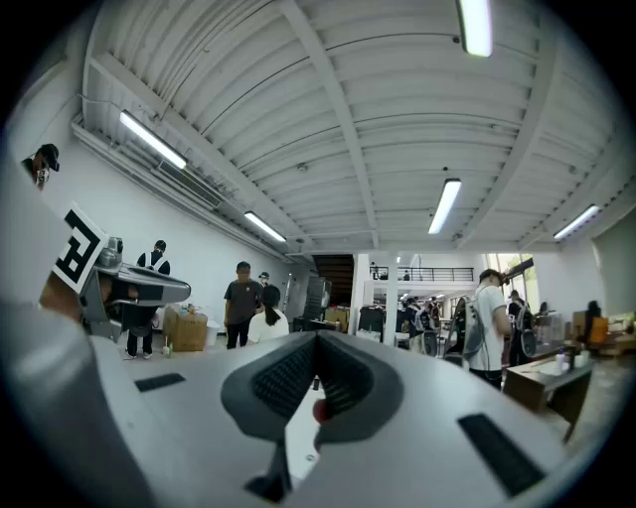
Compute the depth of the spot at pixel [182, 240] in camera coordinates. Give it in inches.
95.8 in.

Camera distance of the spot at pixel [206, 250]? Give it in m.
2.913 m.

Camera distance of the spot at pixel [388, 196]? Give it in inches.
80.9 in.

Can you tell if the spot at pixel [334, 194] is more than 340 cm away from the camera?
No.

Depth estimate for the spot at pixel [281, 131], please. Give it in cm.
131.6 cm.

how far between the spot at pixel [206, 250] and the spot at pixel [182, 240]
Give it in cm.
57.4 cm.

